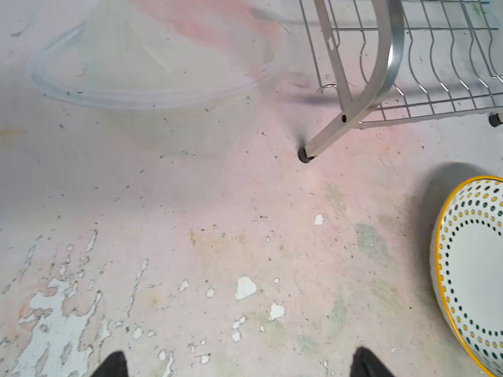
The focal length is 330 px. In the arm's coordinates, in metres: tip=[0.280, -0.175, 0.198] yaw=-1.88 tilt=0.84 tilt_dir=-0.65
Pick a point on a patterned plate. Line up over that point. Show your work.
Patterned plate: at (501, 268)
Going straight down, the gripper lands at: (159, 306)
Error right in the picture ≈ 0.384 m
Error up in the picture ≈ 0.028 m
Picture right, in the arm's axes = (cos(yaw), sin(yaw)) = (cos(-1.88), sin(-1.88)) = (-0.304, -0.953)
Picture up, in the arm's axes = (-sin(yaw), cos(yaw)) = (0.953, -0.304)
Move = error right × picture right + error up × picture up = 0.384 × (-0.304, -0.953) + 0.028 × (0.953, -0.304) = (-0.090, -0.374) m
New position = tip + move = (0.280, -0.175) + (-0.090, -0.374) = (0.190, -0.549) m
Distance to move = √((-0.090)² + (-0.374)²) = 0.385 m
Lined up to begin with (within 0.02 m)? 0.385 ≥ 0.02, so no
